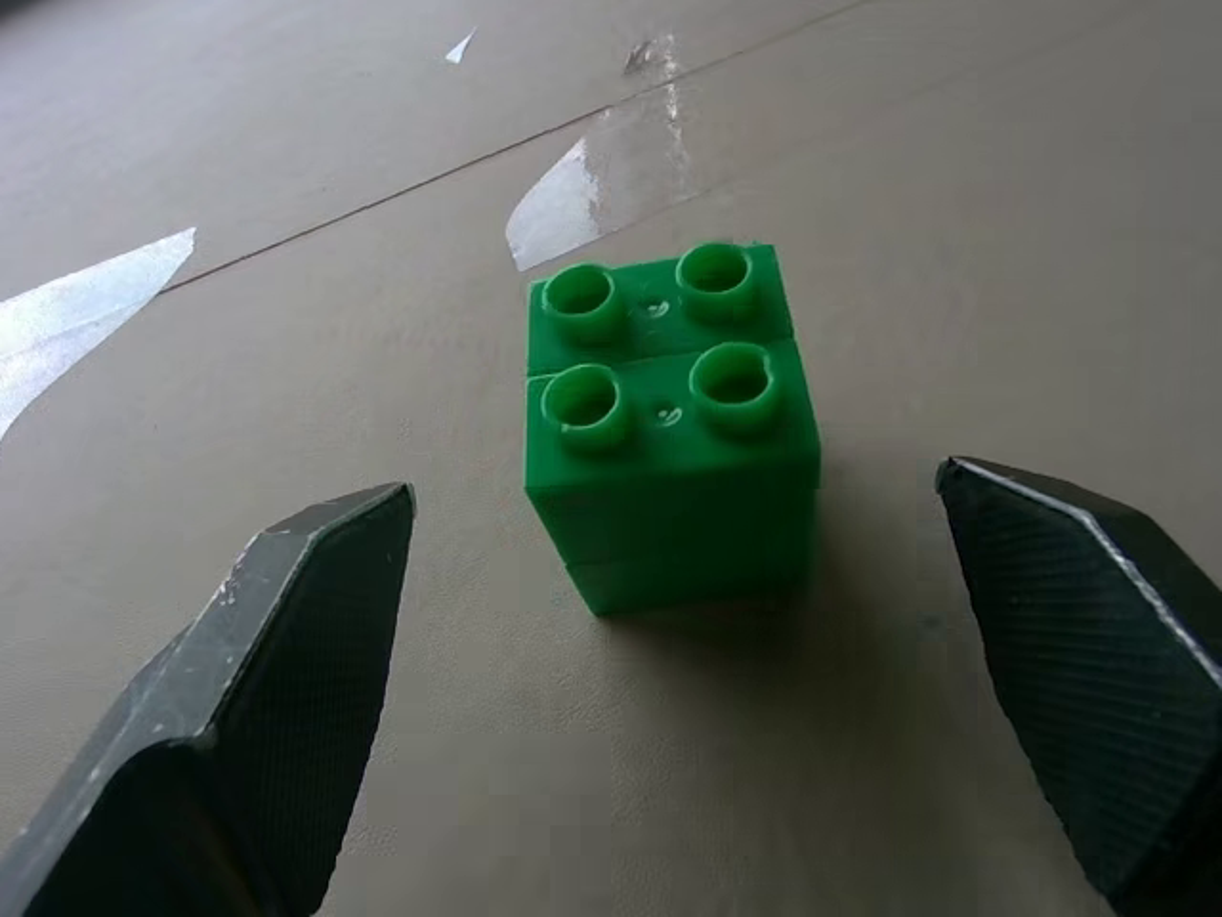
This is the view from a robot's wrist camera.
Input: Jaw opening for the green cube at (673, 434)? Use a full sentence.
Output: To fit around the green cube at (673, 434), the fingers should spread 3.2cm.
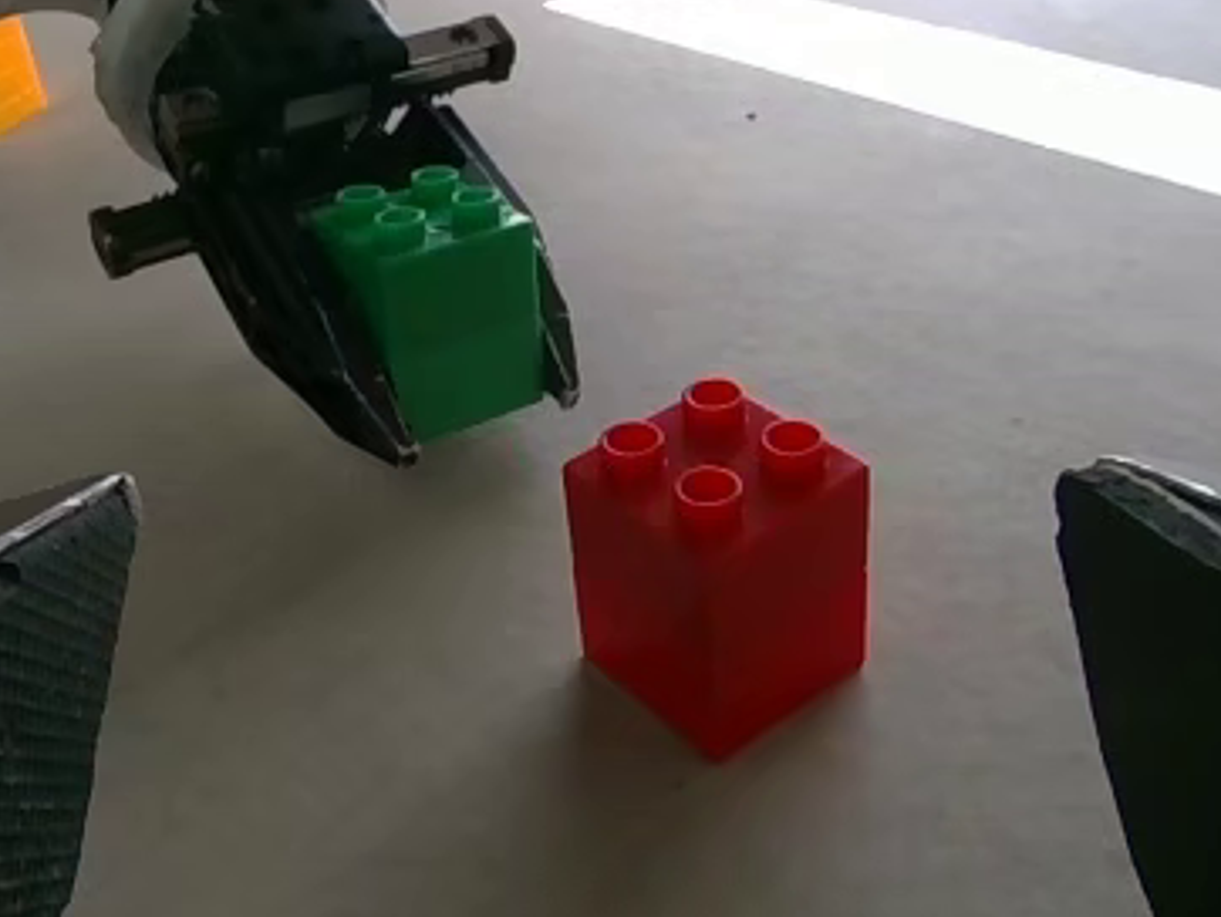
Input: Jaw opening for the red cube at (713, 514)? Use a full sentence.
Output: To fit around the red cube at (713, 514), the fingers should spread 4.1cm.
